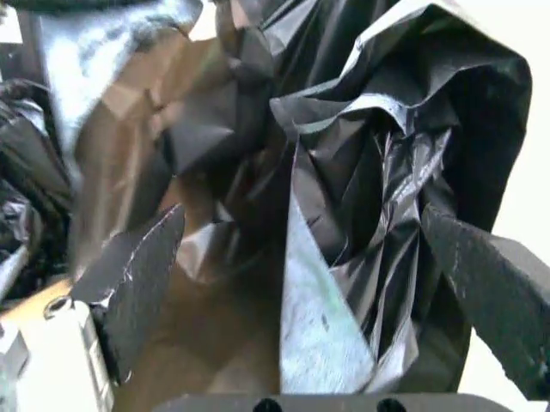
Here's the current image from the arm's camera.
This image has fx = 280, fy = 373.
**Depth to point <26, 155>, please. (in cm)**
About 61.0 cm from the camera.

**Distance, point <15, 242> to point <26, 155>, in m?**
That's roughly 0.143 m.

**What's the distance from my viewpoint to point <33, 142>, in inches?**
About 24.4 in.

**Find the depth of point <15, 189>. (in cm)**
Estimated at 61.6 cm.

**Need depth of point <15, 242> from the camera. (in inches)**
23.3 in from the camera.

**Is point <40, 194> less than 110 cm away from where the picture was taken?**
yes

